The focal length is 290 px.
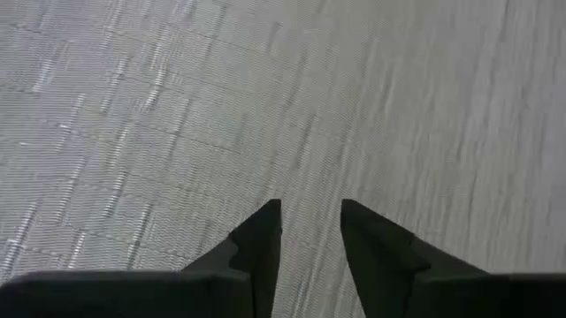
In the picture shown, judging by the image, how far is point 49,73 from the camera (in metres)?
0.144

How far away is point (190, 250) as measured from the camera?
142 mm

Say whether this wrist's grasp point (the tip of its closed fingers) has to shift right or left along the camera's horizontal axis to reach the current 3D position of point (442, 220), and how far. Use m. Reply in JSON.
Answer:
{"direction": "right", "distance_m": 0.079}

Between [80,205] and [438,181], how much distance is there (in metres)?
0.190

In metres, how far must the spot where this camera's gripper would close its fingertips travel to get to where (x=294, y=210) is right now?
0.042

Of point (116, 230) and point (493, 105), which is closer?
point (116, 230)

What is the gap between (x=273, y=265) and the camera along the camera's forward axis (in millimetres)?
84

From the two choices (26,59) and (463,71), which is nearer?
(26,59)

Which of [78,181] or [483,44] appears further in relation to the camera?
[483,44]

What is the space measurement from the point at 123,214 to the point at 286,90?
10.6 cm

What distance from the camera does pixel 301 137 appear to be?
0.519ft

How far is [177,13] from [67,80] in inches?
2.64

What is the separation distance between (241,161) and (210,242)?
4.4 centimetres

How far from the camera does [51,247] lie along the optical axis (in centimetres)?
13.4

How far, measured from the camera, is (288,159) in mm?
155

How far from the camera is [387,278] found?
68 millimetres

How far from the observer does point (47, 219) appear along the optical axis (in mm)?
135

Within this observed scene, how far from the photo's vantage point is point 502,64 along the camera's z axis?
18.3 centimetres

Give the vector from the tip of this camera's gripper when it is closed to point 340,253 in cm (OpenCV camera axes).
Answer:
(1.9, 3.0, 4.2)

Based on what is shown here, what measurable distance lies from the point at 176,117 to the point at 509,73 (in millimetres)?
207

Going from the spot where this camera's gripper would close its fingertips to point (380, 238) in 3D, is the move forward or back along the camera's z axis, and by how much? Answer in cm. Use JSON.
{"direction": "back", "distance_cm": 3.6}

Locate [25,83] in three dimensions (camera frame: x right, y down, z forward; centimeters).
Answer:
(-13.0, -3.9, 14.1)

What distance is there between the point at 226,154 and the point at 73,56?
9.4 cm

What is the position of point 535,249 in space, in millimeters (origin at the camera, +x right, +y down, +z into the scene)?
(148, 52, 167)

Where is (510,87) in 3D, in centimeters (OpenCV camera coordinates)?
(14.4, -4.7, 18.0)
